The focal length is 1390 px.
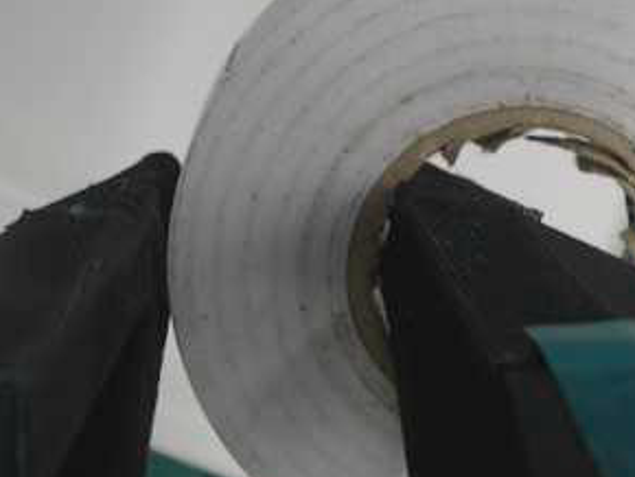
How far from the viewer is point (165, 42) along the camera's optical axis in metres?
0.279

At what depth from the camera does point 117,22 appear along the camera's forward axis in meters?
0.278

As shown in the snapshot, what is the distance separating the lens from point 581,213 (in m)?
0.147

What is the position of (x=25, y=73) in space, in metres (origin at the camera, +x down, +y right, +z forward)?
(-0.033, -0.059, 0.279)

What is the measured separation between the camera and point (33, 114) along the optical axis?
0.281 m

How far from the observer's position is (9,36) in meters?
0.278

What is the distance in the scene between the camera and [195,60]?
27.9cm

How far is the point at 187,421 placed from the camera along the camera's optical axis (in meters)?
0.248

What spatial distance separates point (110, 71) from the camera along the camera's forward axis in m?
0.279

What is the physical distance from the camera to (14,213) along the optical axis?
0.281 m
